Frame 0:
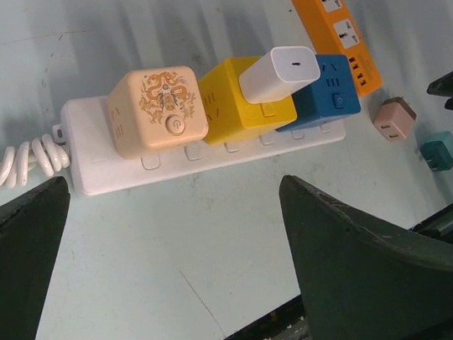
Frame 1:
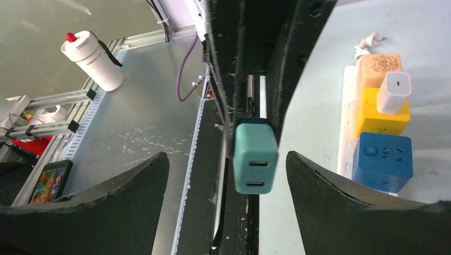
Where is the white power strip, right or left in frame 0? left
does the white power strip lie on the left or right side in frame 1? right
